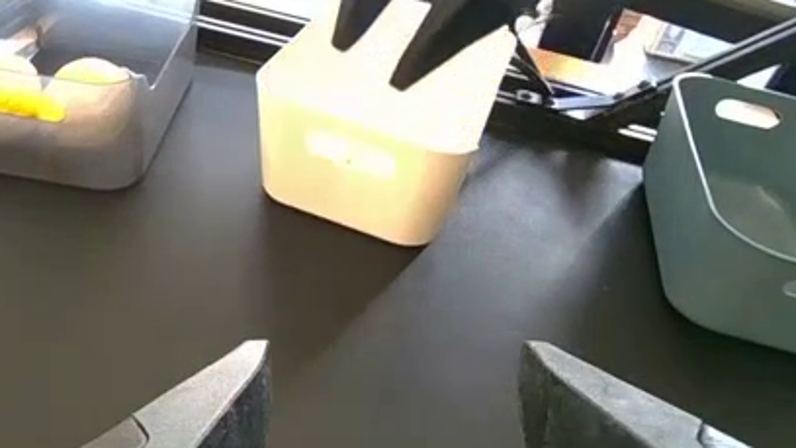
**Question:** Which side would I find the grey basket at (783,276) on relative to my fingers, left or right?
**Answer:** Right.

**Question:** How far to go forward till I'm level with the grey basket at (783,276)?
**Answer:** 8.5 in.

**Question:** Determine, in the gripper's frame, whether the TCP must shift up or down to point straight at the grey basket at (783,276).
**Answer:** Down.

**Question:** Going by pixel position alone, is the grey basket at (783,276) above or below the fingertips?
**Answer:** Above.

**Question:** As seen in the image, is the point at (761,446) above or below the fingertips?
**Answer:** Below.

